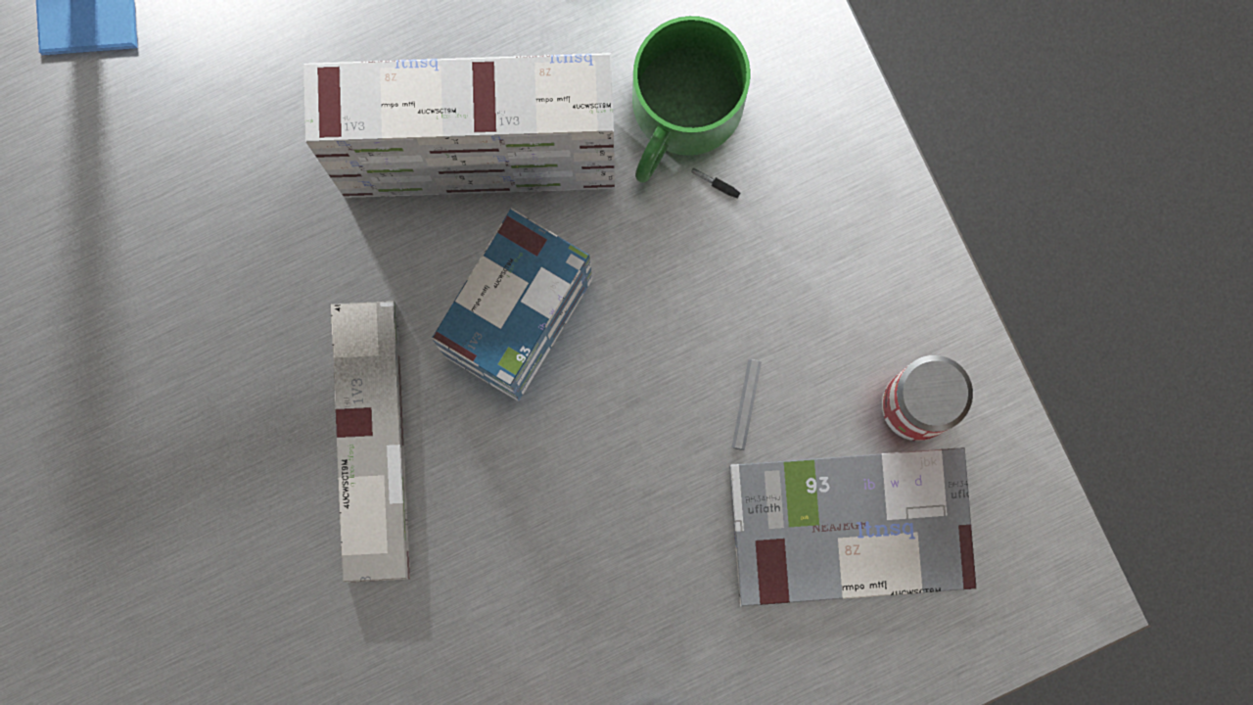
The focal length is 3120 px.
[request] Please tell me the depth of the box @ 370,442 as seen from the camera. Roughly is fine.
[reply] 2.3 meters.
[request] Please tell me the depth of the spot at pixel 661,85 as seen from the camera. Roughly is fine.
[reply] 2.3 meters.
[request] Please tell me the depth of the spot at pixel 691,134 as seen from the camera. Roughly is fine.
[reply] 2.2 meters.
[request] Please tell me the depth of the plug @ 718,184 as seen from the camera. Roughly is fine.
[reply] 2.3 meters.
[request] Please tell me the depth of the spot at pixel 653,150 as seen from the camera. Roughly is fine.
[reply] 2.2 meters.
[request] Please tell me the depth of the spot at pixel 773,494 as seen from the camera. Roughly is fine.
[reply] 2.3 meters.
